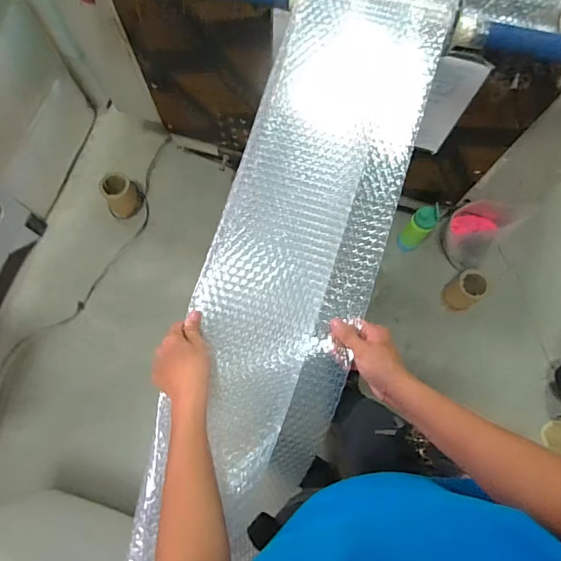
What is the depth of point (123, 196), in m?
1.337
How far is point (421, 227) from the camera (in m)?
1.280
